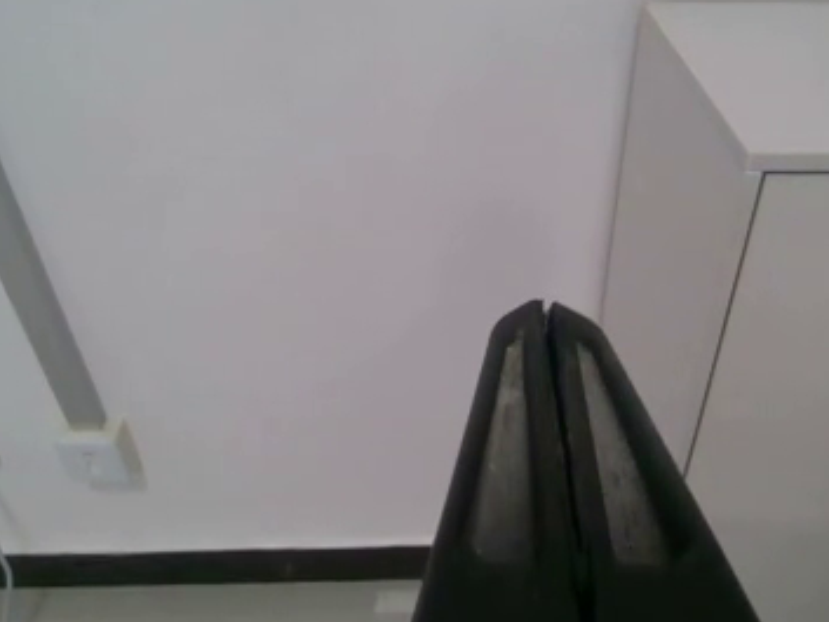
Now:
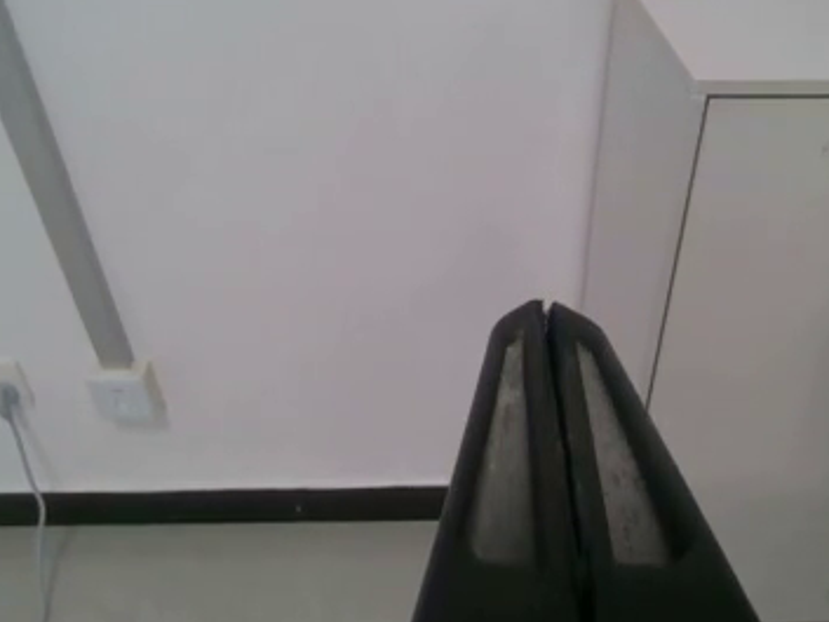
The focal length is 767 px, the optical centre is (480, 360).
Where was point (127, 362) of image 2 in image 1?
[99, 422]
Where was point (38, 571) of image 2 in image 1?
out of view
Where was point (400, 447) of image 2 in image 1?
[397, 507]
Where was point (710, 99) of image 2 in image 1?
[767, 175]
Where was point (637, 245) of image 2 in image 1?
[666, 319]
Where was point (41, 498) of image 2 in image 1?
[5, 561]
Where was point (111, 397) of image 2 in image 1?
[82, 460]
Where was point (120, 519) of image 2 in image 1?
[96, 581]
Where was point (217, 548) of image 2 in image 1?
[199, 613]
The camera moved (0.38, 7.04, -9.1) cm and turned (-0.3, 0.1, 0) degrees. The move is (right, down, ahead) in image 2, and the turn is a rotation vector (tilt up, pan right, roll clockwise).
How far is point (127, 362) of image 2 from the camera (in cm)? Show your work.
Same point in image 1: (99, 422)
Lens distortion: small
Corrected for the turn = (99, 422) rotated by (0.3, -0.1, 0) degrees = (97, 418)
Disparity in y = 418 - 362 = 56 px
Pixels from centre = 418 - 360 = 58 px
Depth = (focal length * move down - pixels from centre * move ahead) / disparity = (767 * 7.04 - 58 * (-9.1)) / 56 = (5399.68 - (-527.8)) / 56 = 5927.48 / 56 = 105.8 cm
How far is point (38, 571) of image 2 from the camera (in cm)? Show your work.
Same point in image 1: out of view, so can't triangulate
Depth by eye ~ 121.4 cm
